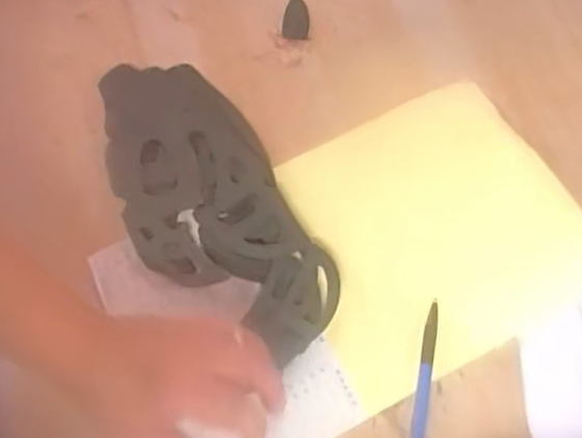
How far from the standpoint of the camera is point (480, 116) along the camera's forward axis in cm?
56.9

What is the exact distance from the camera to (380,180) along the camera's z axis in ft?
1.88

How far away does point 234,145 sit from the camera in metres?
0.57

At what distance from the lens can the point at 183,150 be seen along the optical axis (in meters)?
0.57

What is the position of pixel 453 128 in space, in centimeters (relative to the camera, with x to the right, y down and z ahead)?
(13.2, -7.4, 57.2)

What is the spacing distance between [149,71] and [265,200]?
0.16m

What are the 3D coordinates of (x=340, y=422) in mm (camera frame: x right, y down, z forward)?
(35, 143, 527)

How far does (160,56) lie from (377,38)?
0.19 metres

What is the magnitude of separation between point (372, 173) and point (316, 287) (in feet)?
0.34

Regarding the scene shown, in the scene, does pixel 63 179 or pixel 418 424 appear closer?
pixel 418 424

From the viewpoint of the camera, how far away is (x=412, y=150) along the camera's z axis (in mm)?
574

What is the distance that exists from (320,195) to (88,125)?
0.21 meters

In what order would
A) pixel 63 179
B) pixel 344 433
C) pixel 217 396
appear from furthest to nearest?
pixel 63 179 → pixel 344 433 → pixel 217 396

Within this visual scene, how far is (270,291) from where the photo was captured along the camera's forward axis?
0.55 metres

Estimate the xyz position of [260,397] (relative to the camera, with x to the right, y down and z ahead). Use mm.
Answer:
(-19, 107, 449)

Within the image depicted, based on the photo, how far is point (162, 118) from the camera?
585 mm

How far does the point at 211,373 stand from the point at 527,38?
0.40 meters

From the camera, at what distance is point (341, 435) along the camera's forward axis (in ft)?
1.72

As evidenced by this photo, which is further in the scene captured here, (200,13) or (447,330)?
(200,13)

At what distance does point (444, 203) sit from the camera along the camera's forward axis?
22.00 inches

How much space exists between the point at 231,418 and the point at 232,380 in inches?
0.88

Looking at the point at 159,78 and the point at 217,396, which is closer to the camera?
the point at 217,396

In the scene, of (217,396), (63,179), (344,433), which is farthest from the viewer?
(63,179)
